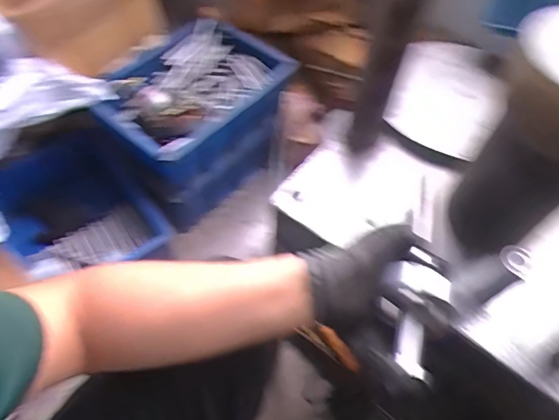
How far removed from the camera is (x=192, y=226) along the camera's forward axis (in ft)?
3.476

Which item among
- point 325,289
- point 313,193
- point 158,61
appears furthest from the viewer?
point 158,61

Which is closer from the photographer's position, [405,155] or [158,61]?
[405,155]

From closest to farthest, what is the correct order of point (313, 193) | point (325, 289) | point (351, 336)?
point (325, 289)
point (313, 193)
point (351, 336)

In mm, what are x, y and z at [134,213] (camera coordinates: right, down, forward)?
(-359, 9, 1035)

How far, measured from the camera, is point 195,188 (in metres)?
0.971

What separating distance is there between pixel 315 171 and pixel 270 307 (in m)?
0.273

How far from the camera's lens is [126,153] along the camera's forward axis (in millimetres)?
989

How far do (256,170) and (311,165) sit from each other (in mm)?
526

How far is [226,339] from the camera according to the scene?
0.409 m

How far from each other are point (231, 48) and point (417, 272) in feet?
2.917

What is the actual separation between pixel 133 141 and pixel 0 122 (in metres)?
0.230

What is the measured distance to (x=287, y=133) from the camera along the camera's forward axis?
1085mm

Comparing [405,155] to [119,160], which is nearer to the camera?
[405,155]

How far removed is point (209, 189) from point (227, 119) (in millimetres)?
191

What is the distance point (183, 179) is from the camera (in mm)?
924

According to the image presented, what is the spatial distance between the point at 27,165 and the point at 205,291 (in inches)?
33.44

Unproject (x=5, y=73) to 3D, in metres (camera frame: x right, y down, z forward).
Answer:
(-0.474, -0.236, 0.721)

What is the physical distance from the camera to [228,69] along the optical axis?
1039 mm

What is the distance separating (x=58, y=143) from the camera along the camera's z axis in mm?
1001

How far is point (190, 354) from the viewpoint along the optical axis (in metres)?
0.419

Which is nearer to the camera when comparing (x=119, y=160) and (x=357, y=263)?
(x=357, y=263)

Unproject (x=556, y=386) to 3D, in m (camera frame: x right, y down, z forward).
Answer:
(0.311, 0.198, 0.468)
